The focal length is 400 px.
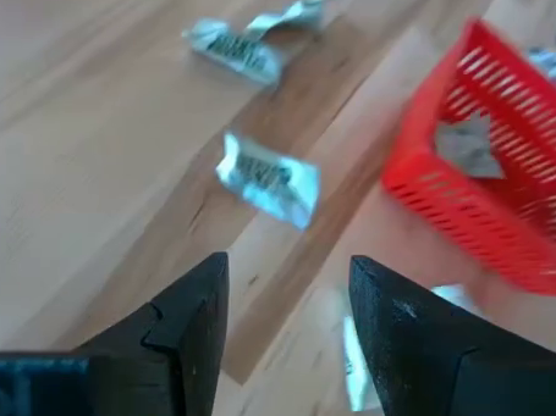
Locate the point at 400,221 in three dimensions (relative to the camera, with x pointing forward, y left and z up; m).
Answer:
(0.241, -0.073, -0.008)

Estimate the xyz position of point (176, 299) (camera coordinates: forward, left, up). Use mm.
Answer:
(77, 20, -18)

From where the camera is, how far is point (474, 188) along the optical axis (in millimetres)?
192

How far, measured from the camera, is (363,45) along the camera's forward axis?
0.903 ft

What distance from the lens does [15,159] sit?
164 mm

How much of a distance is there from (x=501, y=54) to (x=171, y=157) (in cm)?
20.4

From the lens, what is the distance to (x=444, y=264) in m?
0.245

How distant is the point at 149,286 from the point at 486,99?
23.9cm

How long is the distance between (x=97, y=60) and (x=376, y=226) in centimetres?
17.5

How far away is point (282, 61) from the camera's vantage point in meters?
0.242

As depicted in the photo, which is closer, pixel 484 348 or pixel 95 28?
pixel 484 348

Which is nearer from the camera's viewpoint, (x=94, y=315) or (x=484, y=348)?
(x=484, y=348)

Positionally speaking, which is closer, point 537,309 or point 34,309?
point 34,309

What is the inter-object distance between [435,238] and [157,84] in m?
0.186

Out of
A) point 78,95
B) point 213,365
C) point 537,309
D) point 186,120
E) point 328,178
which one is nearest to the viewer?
point 213,365

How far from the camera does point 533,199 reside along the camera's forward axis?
29.4 centimetres

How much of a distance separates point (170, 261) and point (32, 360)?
148 millimetres

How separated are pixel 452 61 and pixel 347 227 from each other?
0.108 metres

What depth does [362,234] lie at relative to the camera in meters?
0.227

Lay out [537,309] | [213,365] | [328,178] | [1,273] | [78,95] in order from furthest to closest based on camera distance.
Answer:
[537,309] > [328,178] > [78,95] > [1,273] > [213,365]

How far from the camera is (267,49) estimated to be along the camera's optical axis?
8.98 inches

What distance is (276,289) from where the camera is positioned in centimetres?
19.6

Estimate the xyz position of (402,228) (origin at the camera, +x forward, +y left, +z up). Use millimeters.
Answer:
(240, -74, -12)
